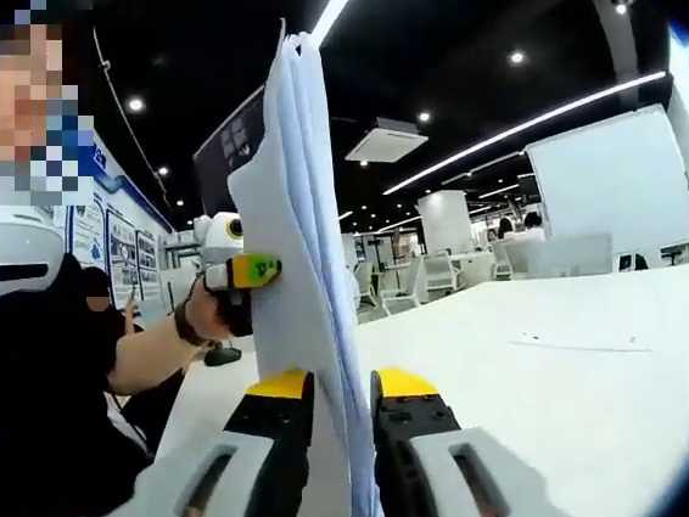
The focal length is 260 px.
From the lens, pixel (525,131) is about 11.0 feet away.
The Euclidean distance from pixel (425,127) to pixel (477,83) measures 3.9 feet.
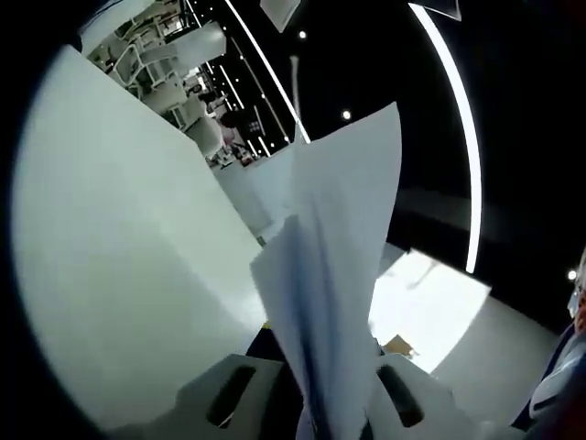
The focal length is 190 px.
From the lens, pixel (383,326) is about 7.6 feet away.
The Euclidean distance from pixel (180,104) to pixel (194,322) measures 11.8 feet.
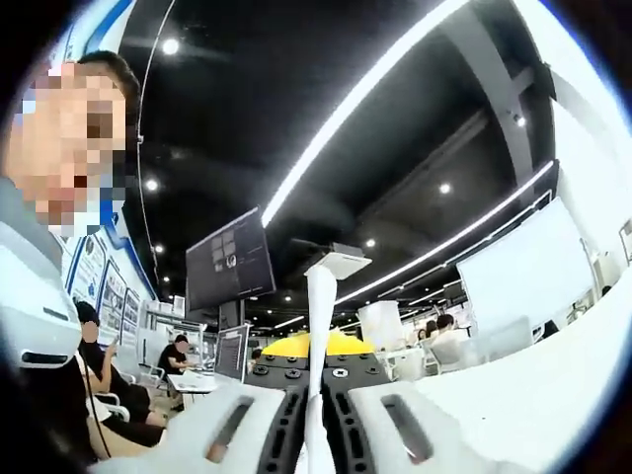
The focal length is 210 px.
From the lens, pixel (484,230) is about 12.5 feet away.
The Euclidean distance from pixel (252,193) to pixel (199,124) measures 3.7 feet.
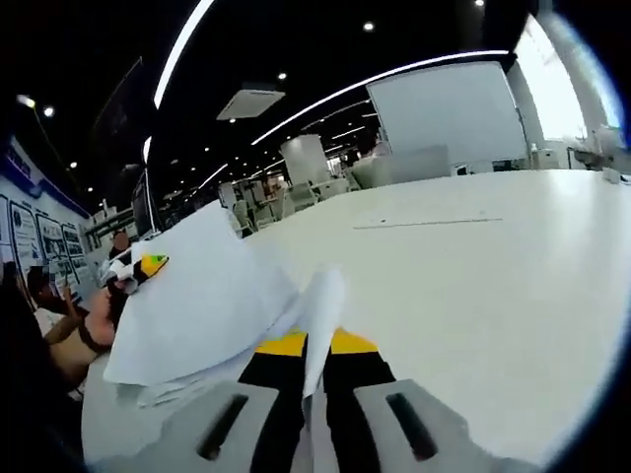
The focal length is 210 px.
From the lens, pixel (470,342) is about 0.3 feet away.
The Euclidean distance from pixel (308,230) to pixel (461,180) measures 1.9 feet.
